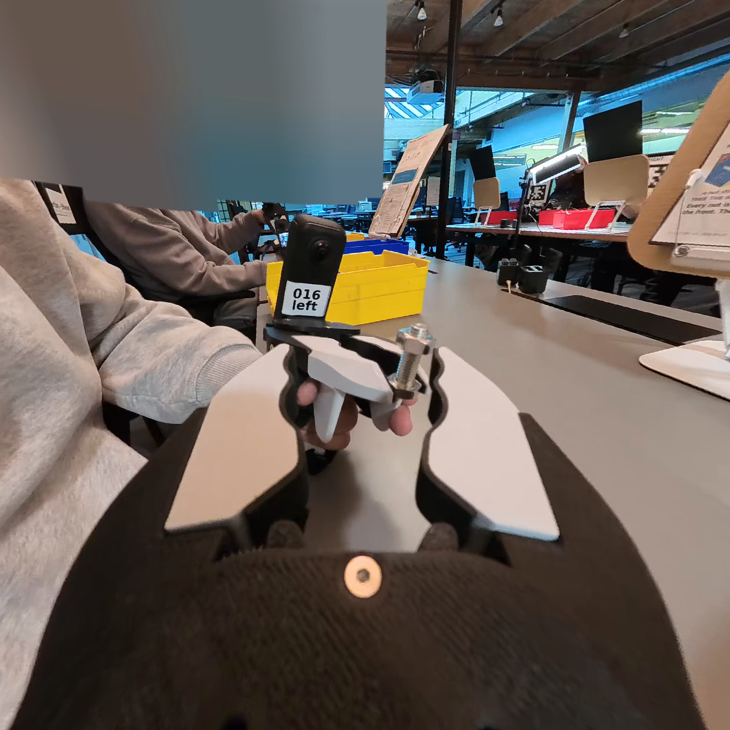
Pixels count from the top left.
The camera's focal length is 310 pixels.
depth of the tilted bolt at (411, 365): 15 cm.
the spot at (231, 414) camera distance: 9 cm.
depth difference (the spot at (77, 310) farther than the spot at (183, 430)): 17 cm.
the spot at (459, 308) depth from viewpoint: 65 cm.
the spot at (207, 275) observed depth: 94 cm.
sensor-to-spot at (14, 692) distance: 13 cm.
